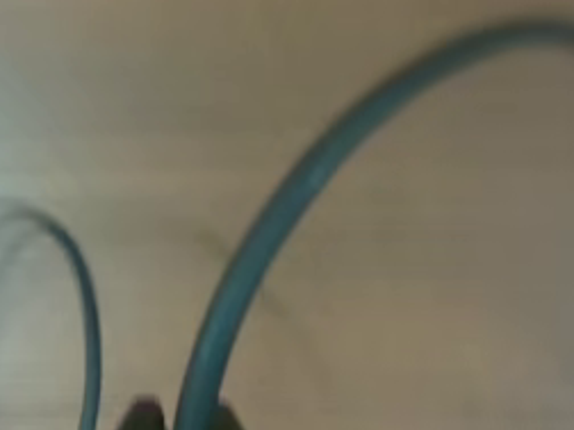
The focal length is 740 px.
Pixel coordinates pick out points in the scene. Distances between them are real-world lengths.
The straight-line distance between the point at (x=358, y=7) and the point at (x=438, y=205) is 7.9 cm.
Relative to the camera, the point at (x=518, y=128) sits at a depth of 27.8 cm.
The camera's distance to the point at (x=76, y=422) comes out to 26.6 cm.
